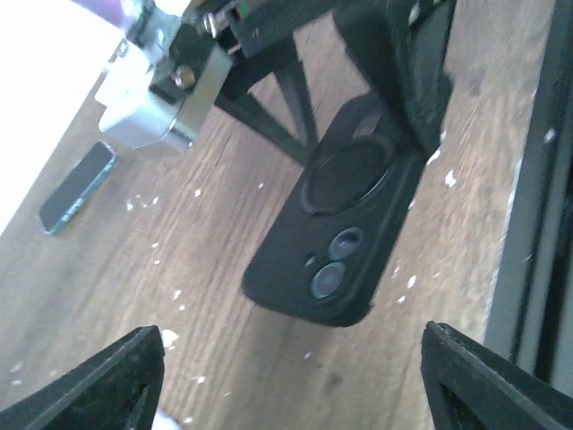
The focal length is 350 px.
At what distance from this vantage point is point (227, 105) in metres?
0.186

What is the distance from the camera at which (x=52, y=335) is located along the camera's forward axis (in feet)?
1.368

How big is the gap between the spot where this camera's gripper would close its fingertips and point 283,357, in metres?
0.204

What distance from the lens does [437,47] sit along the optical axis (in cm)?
14.7

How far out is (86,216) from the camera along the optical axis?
19.25 inches

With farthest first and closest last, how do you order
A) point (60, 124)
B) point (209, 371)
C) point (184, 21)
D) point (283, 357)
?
point (60, 124)
point (209, 371)
point (283, 357)
point (184, 21)

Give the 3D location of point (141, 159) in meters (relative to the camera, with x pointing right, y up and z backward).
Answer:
(-0.207, 0.081, -0.486)

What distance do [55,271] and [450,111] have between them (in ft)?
1.685

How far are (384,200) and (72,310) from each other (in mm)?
424

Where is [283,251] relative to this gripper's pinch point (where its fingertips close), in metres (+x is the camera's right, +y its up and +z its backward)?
(-0.004, 0.018, -0.079)

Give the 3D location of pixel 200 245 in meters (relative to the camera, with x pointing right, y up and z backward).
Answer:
(-0.094, -0.028, -0.372)

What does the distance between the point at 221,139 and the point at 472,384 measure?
15.94 inches

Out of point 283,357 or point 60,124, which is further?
point 60,124

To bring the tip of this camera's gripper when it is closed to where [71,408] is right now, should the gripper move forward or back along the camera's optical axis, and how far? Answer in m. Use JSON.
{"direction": "back", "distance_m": 0.039}

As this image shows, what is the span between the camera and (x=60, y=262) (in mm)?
471

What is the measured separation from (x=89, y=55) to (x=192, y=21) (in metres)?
0.687

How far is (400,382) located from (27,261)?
0.536 m

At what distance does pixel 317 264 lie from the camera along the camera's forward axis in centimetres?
15.3

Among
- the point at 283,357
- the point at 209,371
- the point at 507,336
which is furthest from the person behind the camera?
the point at 209,371

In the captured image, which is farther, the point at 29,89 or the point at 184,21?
the point at 29,89

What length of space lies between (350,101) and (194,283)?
0.772 ft

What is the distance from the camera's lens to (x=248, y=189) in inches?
14.77

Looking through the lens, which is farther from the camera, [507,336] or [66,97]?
[66,97]

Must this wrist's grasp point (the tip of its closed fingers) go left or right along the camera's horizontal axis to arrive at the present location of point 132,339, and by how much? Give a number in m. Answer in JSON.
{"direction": "left", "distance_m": 0.036}

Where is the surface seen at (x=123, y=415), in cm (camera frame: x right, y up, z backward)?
(-3.1, -3.7, -6.5)

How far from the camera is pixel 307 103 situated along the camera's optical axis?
216 mm

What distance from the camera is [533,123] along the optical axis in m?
0.276
